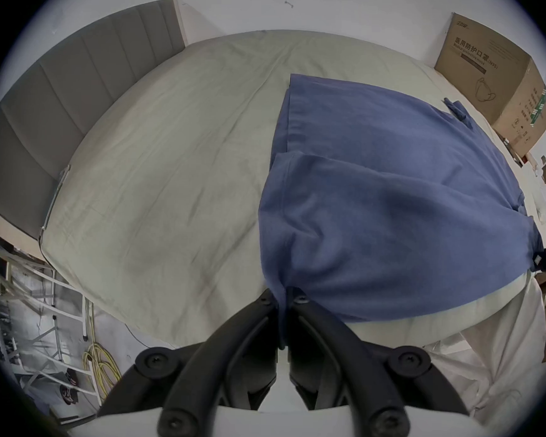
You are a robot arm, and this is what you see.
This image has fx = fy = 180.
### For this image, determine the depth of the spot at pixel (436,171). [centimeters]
15 centimeters

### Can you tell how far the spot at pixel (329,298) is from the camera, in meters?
0.12 meters

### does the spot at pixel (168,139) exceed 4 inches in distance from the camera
yes

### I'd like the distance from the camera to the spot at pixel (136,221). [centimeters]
15 centimeters

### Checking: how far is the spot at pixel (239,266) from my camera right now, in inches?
5 inches

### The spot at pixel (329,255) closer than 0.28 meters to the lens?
yes

